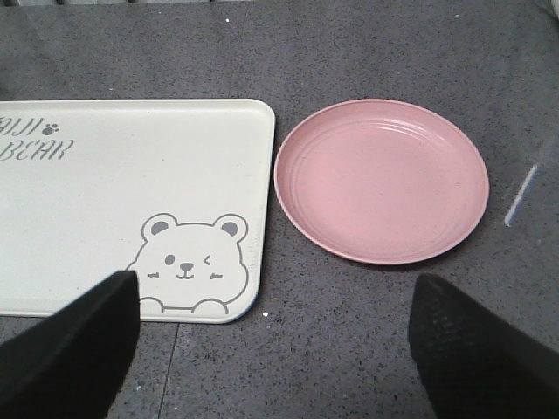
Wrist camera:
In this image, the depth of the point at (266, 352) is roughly 353 millimeters.
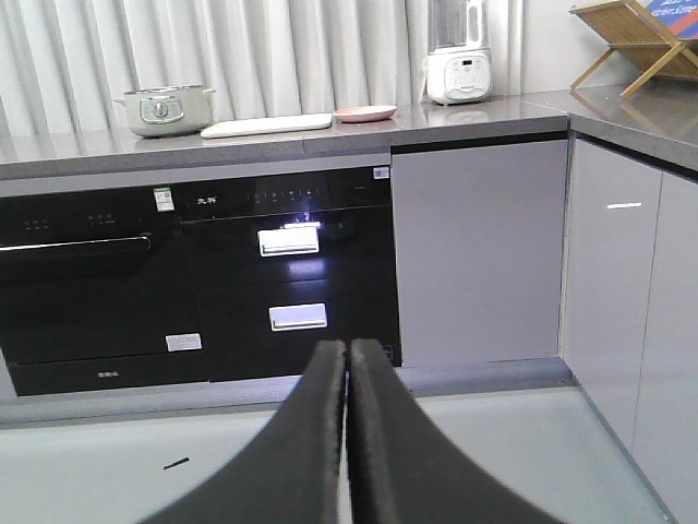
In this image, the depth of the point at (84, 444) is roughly 1625 millimeters.
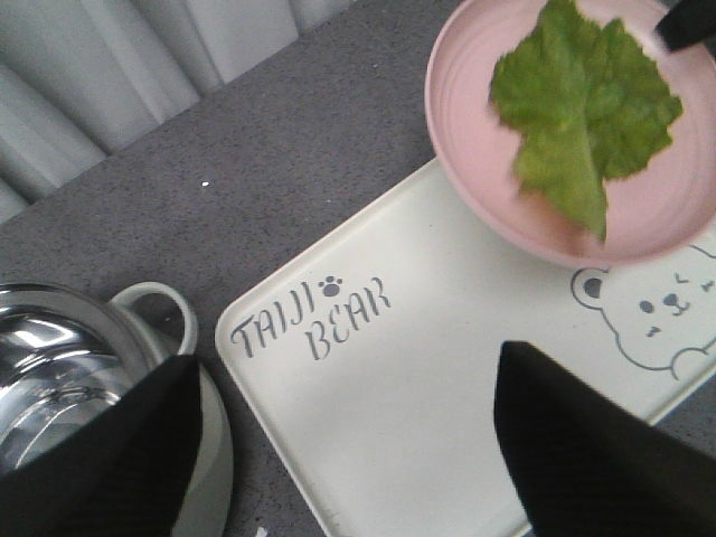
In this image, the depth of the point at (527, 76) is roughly 365 millimeters.
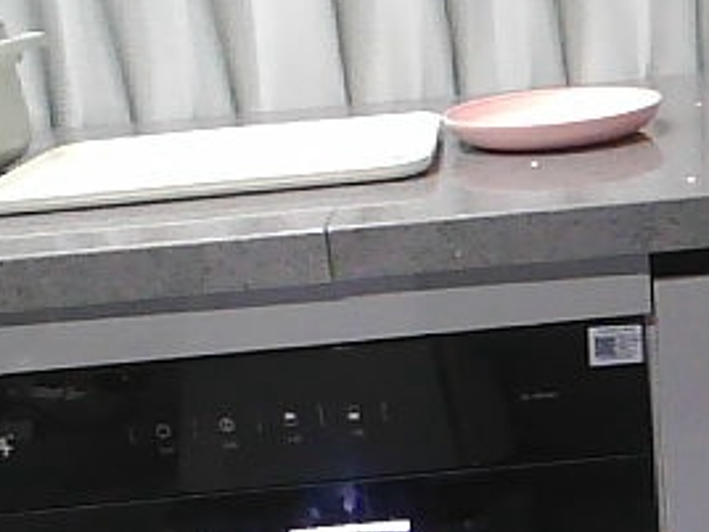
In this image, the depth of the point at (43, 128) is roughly 1617 millimeters.
